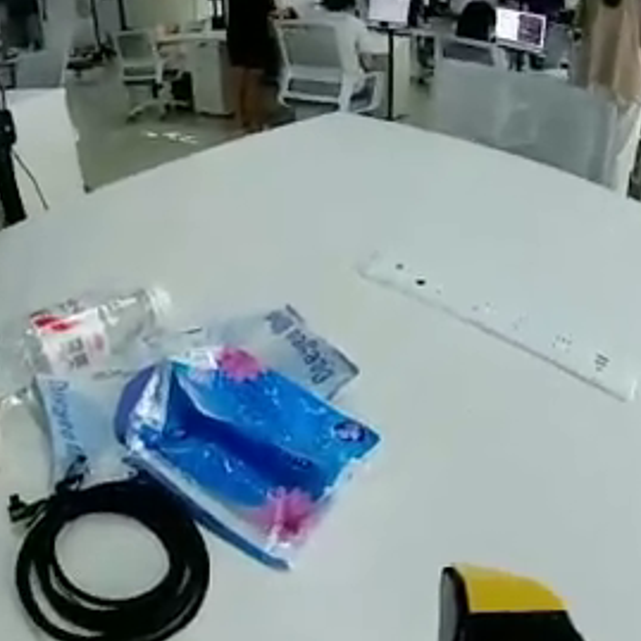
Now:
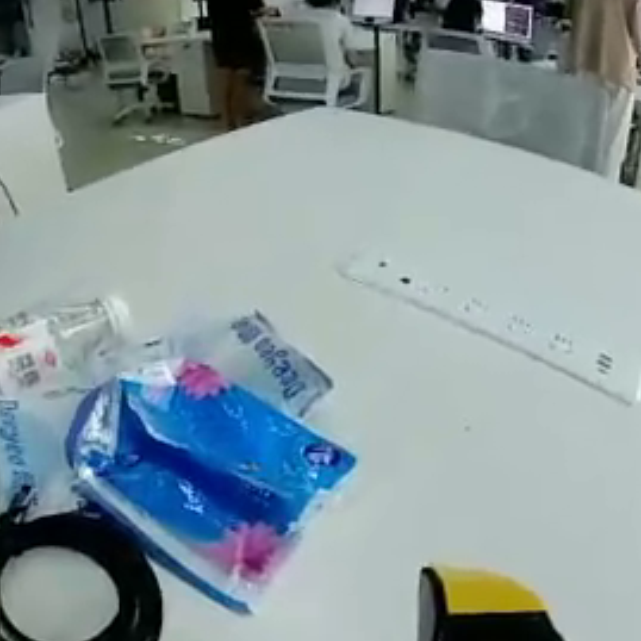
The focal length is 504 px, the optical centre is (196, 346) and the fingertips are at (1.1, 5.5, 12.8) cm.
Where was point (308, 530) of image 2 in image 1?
[340, 495]
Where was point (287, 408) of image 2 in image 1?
[317, 391]
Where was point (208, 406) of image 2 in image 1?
[248, 388]
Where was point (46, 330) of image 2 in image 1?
[97, 316]
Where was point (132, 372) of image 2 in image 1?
[180, 355]
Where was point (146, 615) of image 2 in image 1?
[195, 575]
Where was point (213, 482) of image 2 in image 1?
[255, 453]
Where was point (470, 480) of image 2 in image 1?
[480, 461]
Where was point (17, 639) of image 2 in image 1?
[73, 594]
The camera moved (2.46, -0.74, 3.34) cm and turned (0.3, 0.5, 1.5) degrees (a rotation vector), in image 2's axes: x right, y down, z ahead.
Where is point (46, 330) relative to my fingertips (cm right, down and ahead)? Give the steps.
In image 1: (97, 316)
Lens distortion: small
Without the rotation = (97, 316) rotated by (-0.3, -0.5, -1.5) degrees = (92, 321)
Shift in x = 92 − 46 = 46 px
Pixels from centre = 92 − 196 = -104 px
Depth = (focal length × move right − pixels from centre × move ahead) ÷ shift = (504 × 2.46 − (-104) × 3.34) ÷ 46 = (1239.84 − (-347.36)) ÷ 46 = 1587.2 ÷ 46 = 34.5 cm
Right of the camera ≈ -10.6 cm
Down from the camera ≈ -1.2 cm
Offset = (right, down, depth) − fingertips = (-10.6, -1.2, 34.5) − (1.1, 5.5, 12.8) = (-11.7, -6.7, 21.7) cm
If I closed now, would that point be between the fingertips? no
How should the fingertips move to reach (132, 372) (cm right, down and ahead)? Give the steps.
In image 1: (180, 355)
Lens distortion: small
Without the rotation = (180, 355) rotated by (-0.3, -0.5, -1.5) degrees = (176, 358)
Shift in x = 176 − 132 = 44 px
Pixels from centre = 176 − 196 = -20 px
Depth = (focal length × move right − pixels from centre × move ahead) ÷ shift = (504 × 2.46 − (-20) × 3.34) ÷ 44 = (1239.84 − (-66.8)) ÷ 44 = 1306.64 ÷ 44 = 29.7 cm
Right of the camera = (x − centre x) × depth ÷ focal length = (132 − 196) × 29.7 ÷ 504 = -3.8 cm
Down from the camera = (y − centre y) × depth ÷ focal length = (372 − 346) × 29.7 ÷ 504 = 1.5 cm
Offset = (right, down, depth) − fingertips = (-3.8, 1.5, 29.7) − (1.1, 5.5, 12.8) = (-4.9, -4.0, 16.9) cm
If I closed now, would that point be between the fingertips? no
